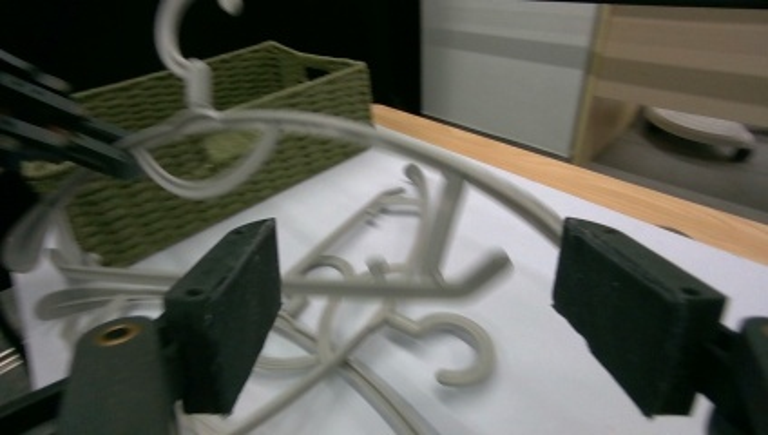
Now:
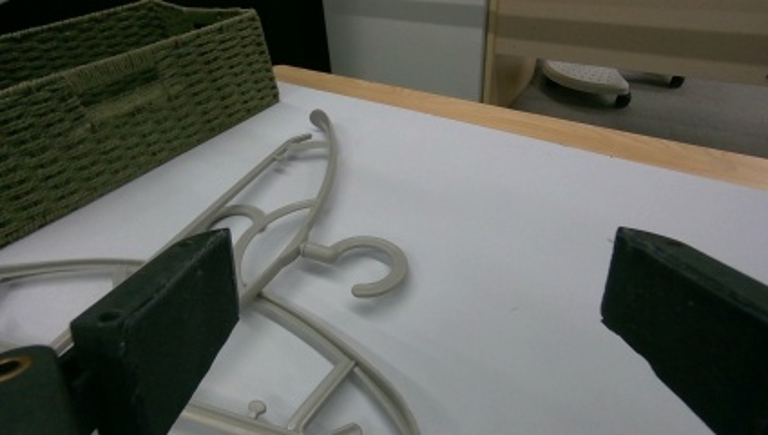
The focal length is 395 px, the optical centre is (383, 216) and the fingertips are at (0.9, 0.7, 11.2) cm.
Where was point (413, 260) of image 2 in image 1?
[501, 349]
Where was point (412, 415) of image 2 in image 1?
out of view
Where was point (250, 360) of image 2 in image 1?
[330, 429]
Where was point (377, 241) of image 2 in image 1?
[464, 322]
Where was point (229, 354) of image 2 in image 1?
[311, 418]
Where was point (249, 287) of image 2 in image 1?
[337, 352]
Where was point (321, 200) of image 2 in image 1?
[410, 265]
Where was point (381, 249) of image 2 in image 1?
[467, 330]
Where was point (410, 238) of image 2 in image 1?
[498, 322]
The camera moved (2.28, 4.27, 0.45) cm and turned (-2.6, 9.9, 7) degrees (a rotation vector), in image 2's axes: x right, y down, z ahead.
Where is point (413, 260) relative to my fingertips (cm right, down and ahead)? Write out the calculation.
Match in image 1: (501, 349)
Lens distortion: small
Corrected for the turn = (501, 349) rotated by (2.6, -9.9, -7) degrees = (442, 314)
Shift in y = 314 - 260 = 54 px
Pixels from centre = 314 - 216 = 98 px
Depth = (focal length * move down - pixels from centre * move ahead) / shift = (395 * 4.27 - 98 * 0.45) / 54 = (1686.65 - 44.1) / 54 = 1642.55 / 54 = 30.4 cm
Right of the camera = (x - centre x) * depth / focal length = (413 - 383) * 30.4 / 395 = 2.3 cm
Down from the camera = (y - centre y) * depth / focal length = (260 - 216) * 30.4 / 395 = 3.4 cm
Offset = (right, down, depth) - fingertips = (2.3, 3.4, 30.4) - (0.9, 0.7, 11.2) = (1.4, 2.7, 19.2) cm
Between the fingers? no
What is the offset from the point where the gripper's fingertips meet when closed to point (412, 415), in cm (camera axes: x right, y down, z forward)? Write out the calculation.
Match in image 1: out of view, so can't triangulate
Estimated depth ≈ 20.9 cm
Right of the camera = (x - centre x) * depth / focal length = (412 - 383) * 20.9 / 395 = 1.5 cm
Down from the camera = (y - centre y) * depth / focal length = (415 - 216) * 20.9 / 395 = 10.5 cm
Offset = (right, down, depth) - fingertips = (1.5, 10.5, 20.9) - (0.9, 0.7, 11.2) = (0.6, 9.8, 9.7) cm
Between the fingers? no
